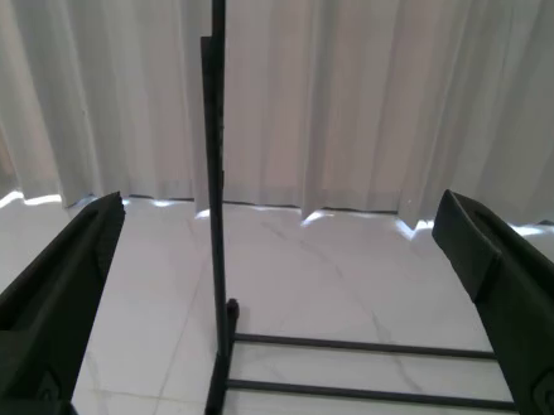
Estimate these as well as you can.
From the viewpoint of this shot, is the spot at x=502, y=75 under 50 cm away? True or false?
false
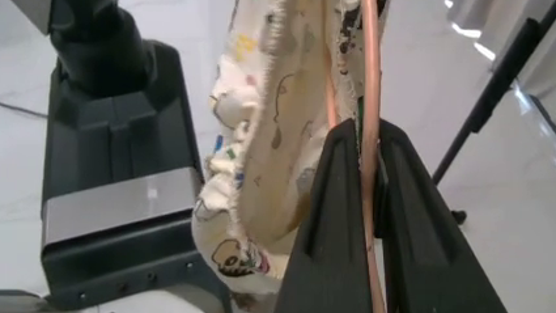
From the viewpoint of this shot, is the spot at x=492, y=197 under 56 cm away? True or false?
false
